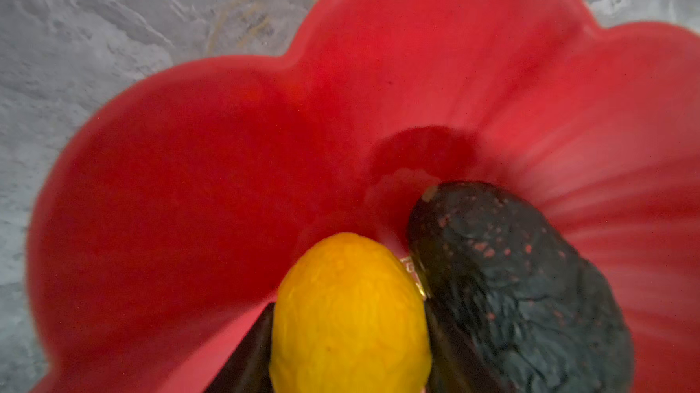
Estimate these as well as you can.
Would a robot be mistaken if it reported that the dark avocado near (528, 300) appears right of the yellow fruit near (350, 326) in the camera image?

no

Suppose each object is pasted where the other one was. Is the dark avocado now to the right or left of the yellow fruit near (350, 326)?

left

